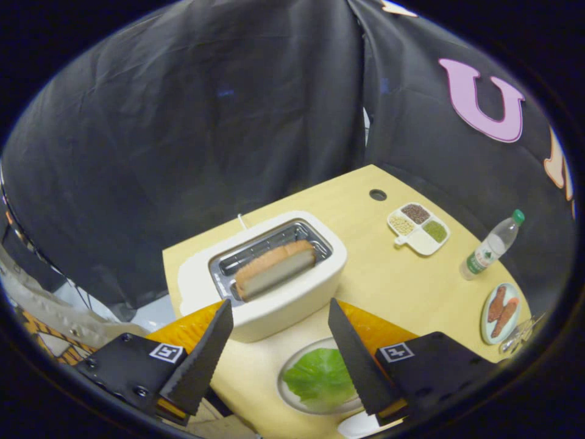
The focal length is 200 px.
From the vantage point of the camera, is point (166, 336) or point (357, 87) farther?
point (357, 87)

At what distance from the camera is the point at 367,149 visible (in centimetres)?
73.5

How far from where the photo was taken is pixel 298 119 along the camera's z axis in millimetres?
644

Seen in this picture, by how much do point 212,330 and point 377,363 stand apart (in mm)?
86

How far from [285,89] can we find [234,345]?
802 millimetres

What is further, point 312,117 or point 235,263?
point 312,117

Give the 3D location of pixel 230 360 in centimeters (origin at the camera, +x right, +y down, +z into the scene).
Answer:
(-10.6, 27.8, 24.8)

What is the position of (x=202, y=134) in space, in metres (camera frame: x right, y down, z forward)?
(-0.281, -0.310, 0.529)

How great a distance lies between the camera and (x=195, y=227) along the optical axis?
0.736 m

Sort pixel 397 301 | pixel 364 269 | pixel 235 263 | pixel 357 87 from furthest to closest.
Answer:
pixel 357 87 → pixel 364 269 → pixel 397 301 → pixel 235 263

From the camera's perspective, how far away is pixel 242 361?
0.249 metres

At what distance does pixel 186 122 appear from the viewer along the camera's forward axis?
47.4 cm

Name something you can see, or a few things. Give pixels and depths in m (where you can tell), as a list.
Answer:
- pale wooden table [380,274]: 0.367 m
- divided dish [420,228]: 0.426 m
- plate [287,369]: 0.225 m
- white toaster [283,292]: 0.192 m
- water bottle [490,247]

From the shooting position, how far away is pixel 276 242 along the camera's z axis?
0.265 meters

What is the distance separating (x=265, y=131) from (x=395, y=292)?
2.172 ft

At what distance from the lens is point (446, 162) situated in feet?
1.548

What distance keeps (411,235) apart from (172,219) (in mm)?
780

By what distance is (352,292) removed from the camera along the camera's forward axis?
34.6 cm
